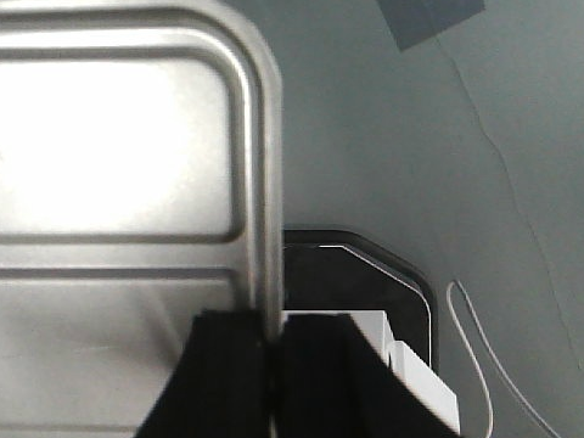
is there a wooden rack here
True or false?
false
